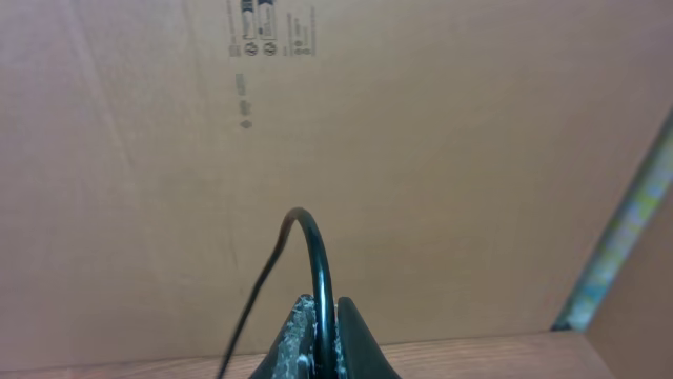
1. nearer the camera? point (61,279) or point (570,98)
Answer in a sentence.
In this photo, of point (61,279) and point (570,98), the one closer to the camera is point (570,98).
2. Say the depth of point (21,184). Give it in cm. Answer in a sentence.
The distance from the camera to point (21,184) comes out to 50.7 centimeters.
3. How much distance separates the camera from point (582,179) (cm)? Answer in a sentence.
The image puts point (582,179) at a depth of 56.6 centimeters.
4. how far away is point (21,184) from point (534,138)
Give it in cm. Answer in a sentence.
Taking depth into account, point (534,138) and point (21,184) are 78.1 centimeters apart.
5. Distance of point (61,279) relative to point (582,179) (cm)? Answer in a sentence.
The real-world distance between point (582,179) and point (61,279) is approximately 91.8 centimeters.
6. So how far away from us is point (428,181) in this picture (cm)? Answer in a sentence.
Along the camera's viewing axis, point (428,181) is 55.1 centimeters out.
